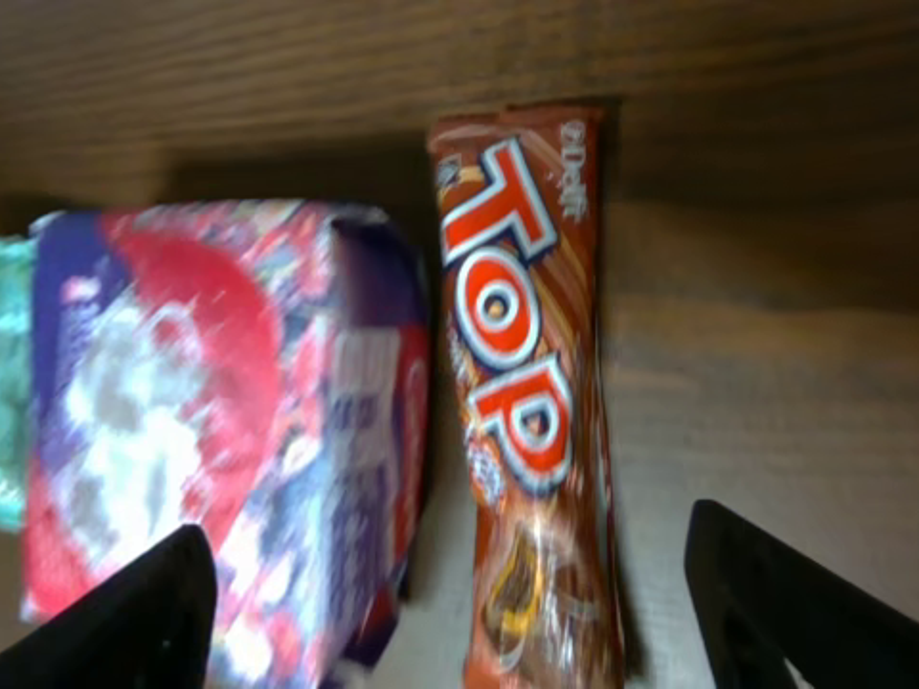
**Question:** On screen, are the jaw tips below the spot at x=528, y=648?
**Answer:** no

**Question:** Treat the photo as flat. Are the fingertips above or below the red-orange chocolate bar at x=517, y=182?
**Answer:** below

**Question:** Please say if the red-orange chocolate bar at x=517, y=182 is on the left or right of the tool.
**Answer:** right

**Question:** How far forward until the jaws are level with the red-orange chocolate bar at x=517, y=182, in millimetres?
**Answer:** 93

